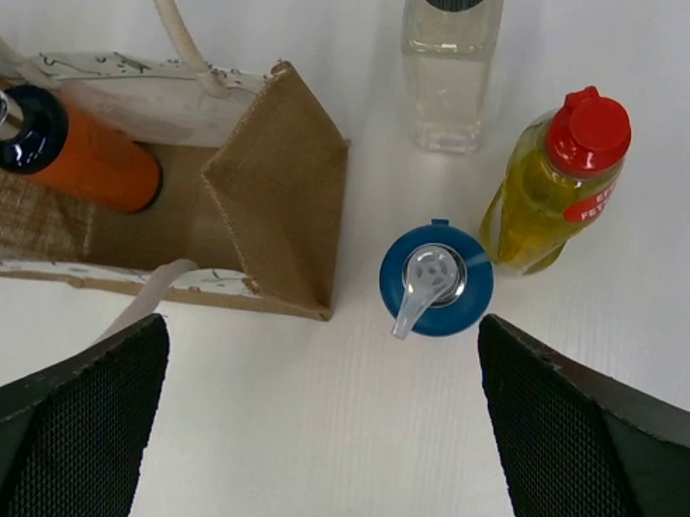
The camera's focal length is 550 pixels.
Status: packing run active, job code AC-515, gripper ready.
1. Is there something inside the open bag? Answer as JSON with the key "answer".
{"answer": "yes"}
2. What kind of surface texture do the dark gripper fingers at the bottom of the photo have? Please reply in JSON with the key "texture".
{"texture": "a fine grid of small bumps or dimples"}
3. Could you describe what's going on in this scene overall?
A gripper is looking down at a pale tabletop with an open brown bag on the left and a few bottles and containers standing to the right. One bottle is already lying inside the bag, and the gripper's two dark fingers reach in from the lower corners.
4. What's the camera depth reading for the point at <482, 465>? (in centimeters)
38.7
5. Please report the distance between the lens and the orange bottle located at <89, 162>. (in centimeters)
36.0
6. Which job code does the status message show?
AC-515
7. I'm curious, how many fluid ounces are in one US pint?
16 US fluid ounces
